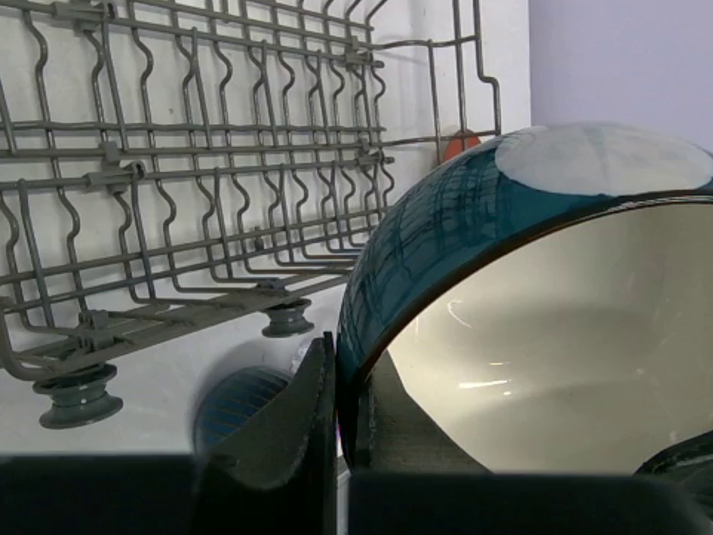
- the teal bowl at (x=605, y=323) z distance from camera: 6.6 inches
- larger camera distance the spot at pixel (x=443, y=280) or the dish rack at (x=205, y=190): the dish rack at (x=205, y=190)
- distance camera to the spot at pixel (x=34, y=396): 11.8 inches
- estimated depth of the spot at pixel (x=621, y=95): 31.1 inches
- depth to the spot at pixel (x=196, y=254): 14.5 inches
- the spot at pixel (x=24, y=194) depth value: 11.2 inches
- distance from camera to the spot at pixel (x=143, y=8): 13.3 inches
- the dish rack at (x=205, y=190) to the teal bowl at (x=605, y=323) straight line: 10.7 inches
